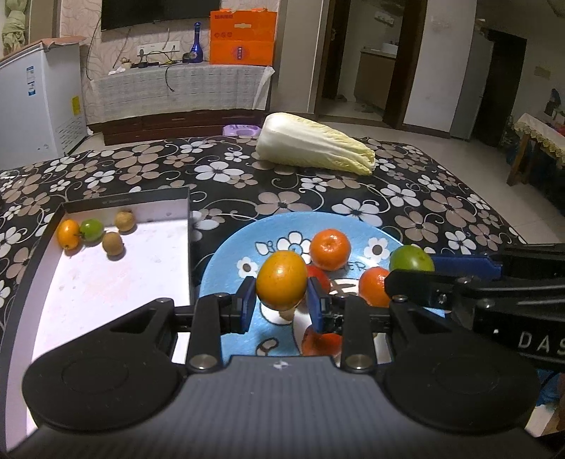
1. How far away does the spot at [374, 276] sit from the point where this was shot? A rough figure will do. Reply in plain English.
Its depth is about 8 inches.
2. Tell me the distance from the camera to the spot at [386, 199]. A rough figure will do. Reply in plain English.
16 inches or so.
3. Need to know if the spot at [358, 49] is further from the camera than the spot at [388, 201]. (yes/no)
Yes.
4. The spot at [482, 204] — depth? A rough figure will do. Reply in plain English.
It's 17 inches away.
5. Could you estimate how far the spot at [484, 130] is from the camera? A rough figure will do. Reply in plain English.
Somewhere near 115 inches.
